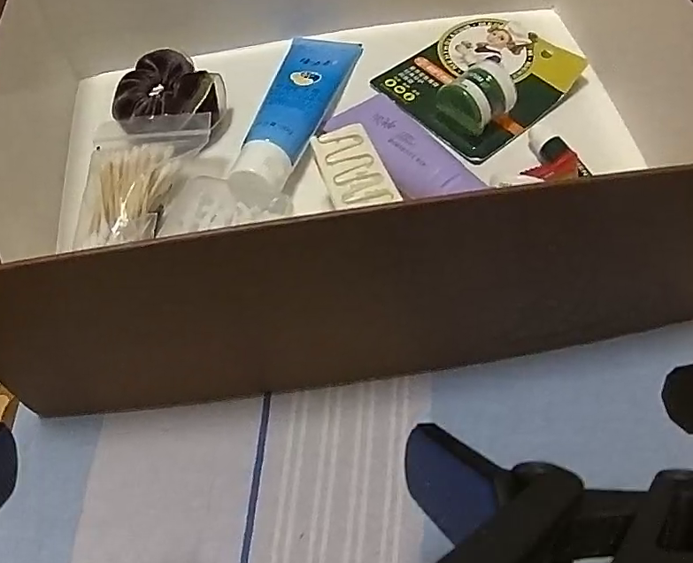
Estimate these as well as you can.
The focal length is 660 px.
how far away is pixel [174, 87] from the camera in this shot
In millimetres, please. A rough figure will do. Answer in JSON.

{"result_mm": 355}

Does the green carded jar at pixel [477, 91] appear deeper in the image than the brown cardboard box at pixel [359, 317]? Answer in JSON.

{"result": true}

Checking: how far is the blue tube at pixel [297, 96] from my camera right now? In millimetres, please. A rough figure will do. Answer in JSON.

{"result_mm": 364}

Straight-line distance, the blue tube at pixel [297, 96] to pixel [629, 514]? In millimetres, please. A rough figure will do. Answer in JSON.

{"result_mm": 318}

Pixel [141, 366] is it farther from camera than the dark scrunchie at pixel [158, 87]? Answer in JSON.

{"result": false}

